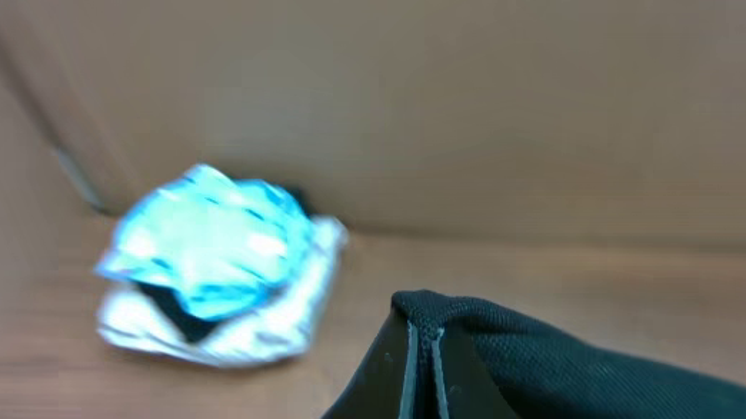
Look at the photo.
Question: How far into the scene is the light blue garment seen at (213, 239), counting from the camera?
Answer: Looks like 597 mm.

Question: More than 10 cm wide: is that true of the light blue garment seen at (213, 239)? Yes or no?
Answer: Yes

